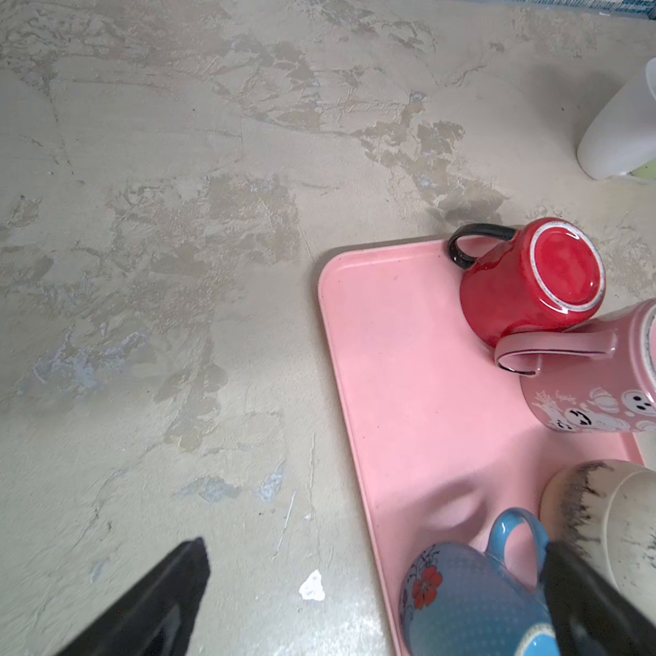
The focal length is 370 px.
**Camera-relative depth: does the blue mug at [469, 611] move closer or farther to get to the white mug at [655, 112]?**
farther

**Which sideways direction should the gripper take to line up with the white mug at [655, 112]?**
right

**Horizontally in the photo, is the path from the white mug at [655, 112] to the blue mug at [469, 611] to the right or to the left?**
left

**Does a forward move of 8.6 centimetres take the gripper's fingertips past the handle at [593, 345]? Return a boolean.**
false

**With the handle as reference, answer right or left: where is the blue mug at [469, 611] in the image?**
left

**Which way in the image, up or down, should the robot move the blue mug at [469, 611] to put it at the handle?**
up

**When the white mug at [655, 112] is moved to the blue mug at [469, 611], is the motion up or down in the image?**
down

